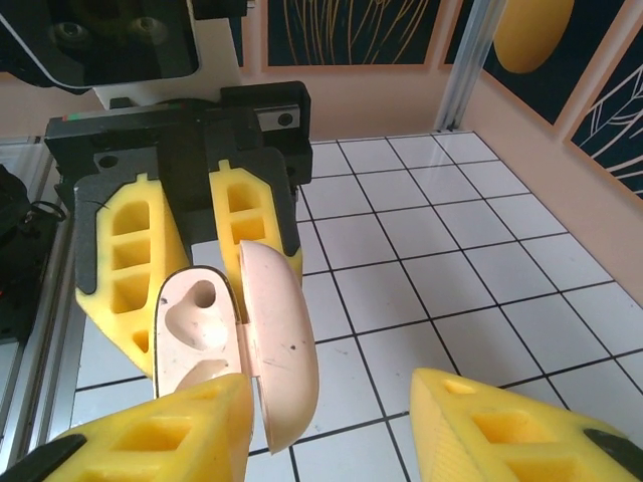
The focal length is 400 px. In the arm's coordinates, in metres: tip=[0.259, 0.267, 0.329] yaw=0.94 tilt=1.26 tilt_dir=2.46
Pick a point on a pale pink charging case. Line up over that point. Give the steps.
Pale pink charging case: at (204, 343)
Spot straight below the gripper: (330, 391)
Gap right in the picture ≈ -0.033 m
Gap up in the picture ≈ 0.014 m
Picture right, in the arm's axes = (cos(yaw), sin(yaw)) = (cos(0.94), sin(0.94)) = (0.590, 0.808)
Picture up, in the arm's axes = (-sin(yaw), cos(yaw)) = (-0.808, 0.590)
Move = gap right · picture right + gap up · picture up = -0.033 · (0.590, 0.808) + 0.014 · (-0.808, 0.590) = (-0.031, -0.018) m
New position = tip + move = (0.259, 0.267) + (-0.031, -0.018) = (0.228, 0.249) m
Length of the move = √((-0.031)² + (-0.018)²) = 0.036 m
Lined up before moving (within 0.02 m)? 0.036 ≥ 0.02, so no
